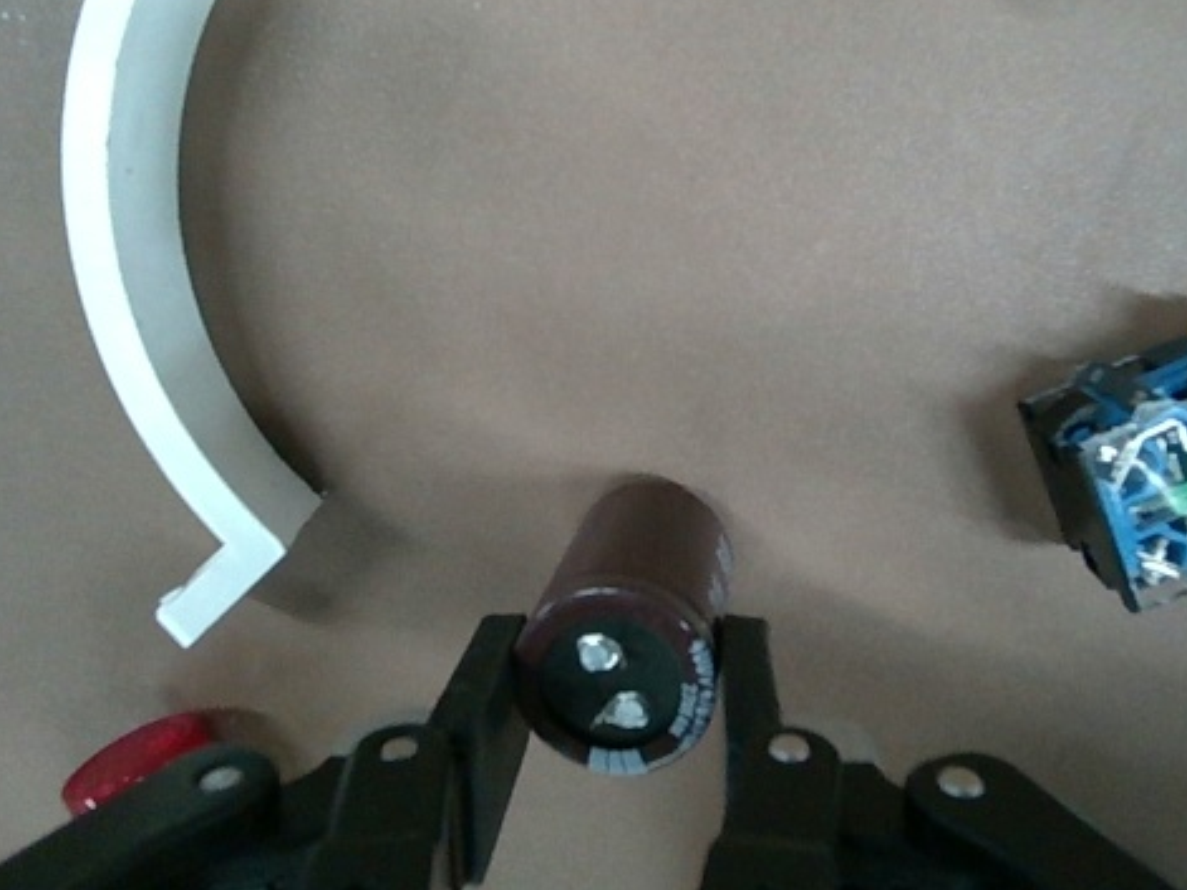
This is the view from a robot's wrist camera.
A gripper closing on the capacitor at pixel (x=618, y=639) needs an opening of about 2.7 centimetres.
